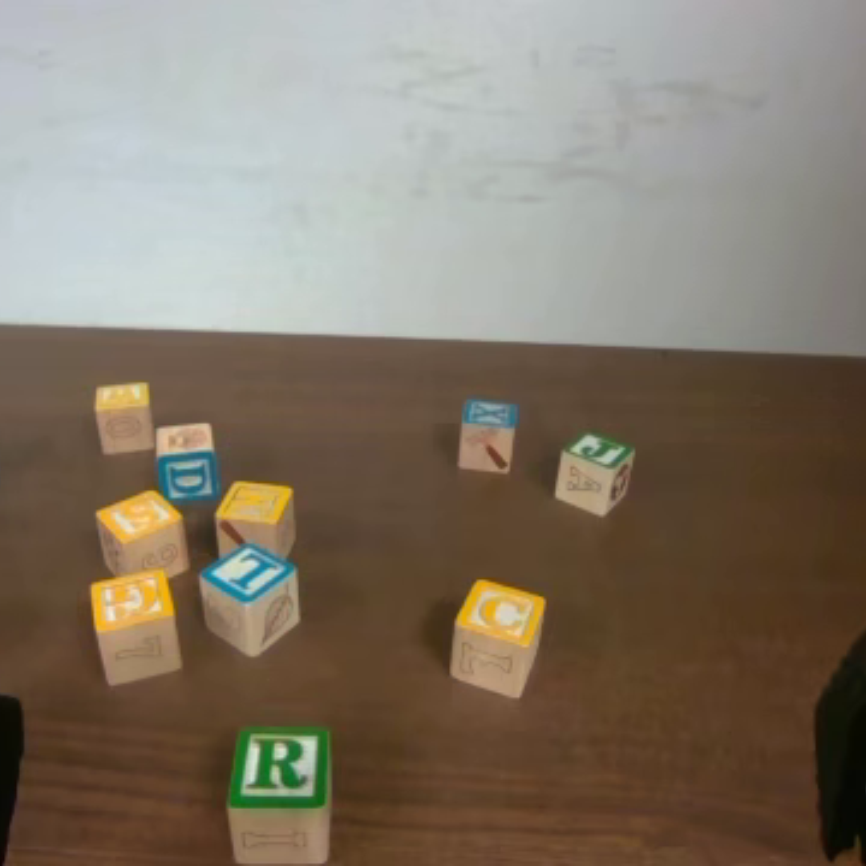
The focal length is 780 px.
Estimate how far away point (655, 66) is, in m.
0.523
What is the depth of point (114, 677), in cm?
31.1
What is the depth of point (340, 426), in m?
0.503
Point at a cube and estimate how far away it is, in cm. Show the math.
Pixel: (499, 621)
Opposite edges: (481, 684), (512, 588)
Size in pixels = sqrt((512 - 481)^2 + (684 - 588)^2) = 101 px
Actual size: about 4.0 cm
Distance from the camera = focal length * actual size / size in pixels = 780 * 4.0 / 101 = 30.9 cm
